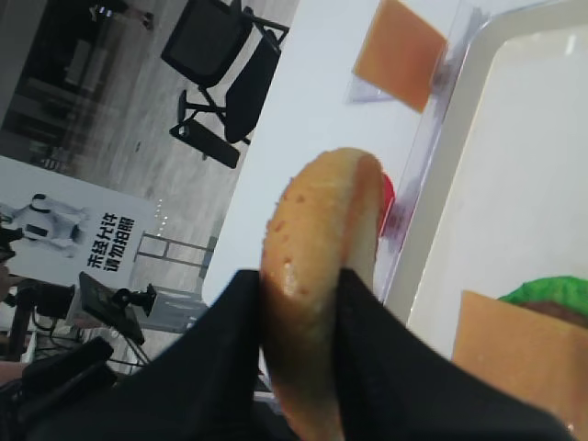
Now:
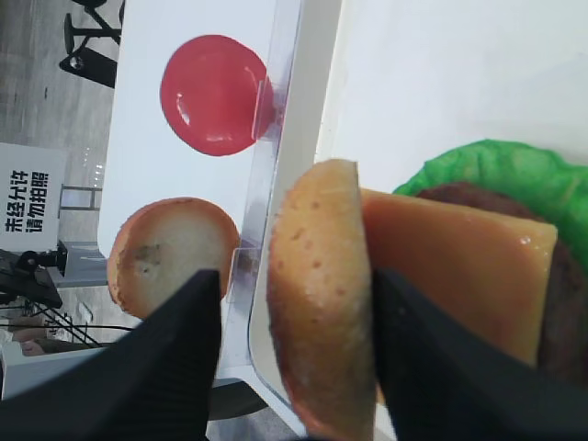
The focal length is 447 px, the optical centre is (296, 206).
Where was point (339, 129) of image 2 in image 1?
[451, 243]
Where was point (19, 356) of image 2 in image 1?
hidden
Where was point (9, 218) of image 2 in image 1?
[92, 254]
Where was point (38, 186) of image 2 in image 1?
[123, 230]
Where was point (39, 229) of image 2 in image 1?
[115, 269]
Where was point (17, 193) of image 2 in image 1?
[105, 233]
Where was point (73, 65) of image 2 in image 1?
[181, 133]
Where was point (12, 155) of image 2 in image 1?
[106, 199]
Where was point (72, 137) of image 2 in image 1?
[154, 189]
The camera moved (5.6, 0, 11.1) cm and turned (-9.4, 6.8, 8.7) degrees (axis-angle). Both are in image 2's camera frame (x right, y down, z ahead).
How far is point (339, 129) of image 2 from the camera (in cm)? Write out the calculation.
Same point in image 1: (451, 243)
Lens distortion: small
With the camera's turn undone = (451, 243) rotated by (9.4, -6.8, -8.7) degrees = (392, 150)
Parallax in x = 392 - 339 = 53 px
Pixels from centre = 392 - 296 = 96 px
Depth = (focal length * move right - pixels from centre * move ahead) / parallax = (447 * 5.6 - 96 * 11.1) / 53 = (2503.2 - 1065.6) / 53 = 1437.6 / 53 = 27.1 cm
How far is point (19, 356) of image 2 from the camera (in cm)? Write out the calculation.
Same point in image 1: hidden, so can't triangulate
Depth by eye: about 81.0 cm
